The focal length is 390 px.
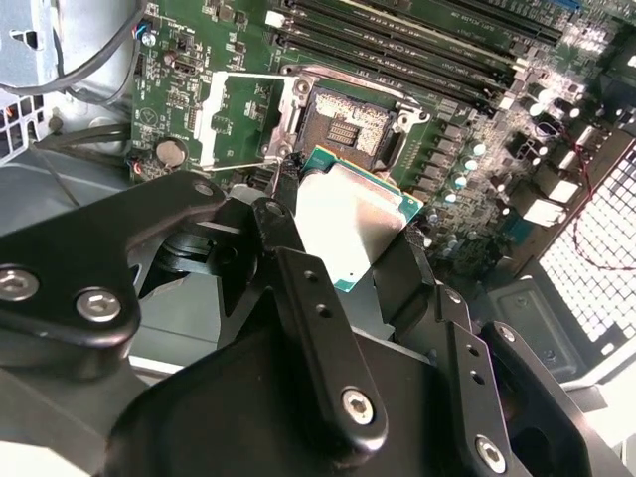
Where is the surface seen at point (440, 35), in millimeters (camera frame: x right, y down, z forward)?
(74, -120, 233)

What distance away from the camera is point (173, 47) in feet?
0.800

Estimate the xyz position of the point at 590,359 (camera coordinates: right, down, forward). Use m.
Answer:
(0.157, 0.071, 0.223)

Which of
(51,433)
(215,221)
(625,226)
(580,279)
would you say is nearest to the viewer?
(51,433)

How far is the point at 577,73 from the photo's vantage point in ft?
0.807

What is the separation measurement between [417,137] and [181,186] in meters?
0.208

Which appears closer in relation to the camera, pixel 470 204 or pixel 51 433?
pixel 51 433

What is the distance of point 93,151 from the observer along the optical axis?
304 mm

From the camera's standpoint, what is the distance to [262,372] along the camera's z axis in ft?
0.231

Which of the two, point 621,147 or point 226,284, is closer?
point 226,284

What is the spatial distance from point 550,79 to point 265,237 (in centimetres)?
24.0

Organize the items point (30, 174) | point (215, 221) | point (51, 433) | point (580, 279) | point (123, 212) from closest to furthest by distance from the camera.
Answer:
point (51, 433), point (123, 212), point (215, 221), point (580, 279), point (30, 174)

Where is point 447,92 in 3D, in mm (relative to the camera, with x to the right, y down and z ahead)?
(85, -93, 254)

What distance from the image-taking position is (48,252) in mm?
69

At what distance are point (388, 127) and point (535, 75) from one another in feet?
0.316

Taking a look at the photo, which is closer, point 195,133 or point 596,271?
point 596,271

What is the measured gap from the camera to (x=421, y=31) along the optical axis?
23.3 centimetres

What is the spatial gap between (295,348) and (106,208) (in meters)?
0.051

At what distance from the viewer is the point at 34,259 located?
6.6cm

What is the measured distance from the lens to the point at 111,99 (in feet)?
0.800

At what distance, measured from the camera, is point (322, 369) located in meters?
0.067

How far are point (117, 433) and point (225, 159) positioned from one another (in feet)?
0.823

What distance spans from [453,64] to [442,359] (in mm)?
211
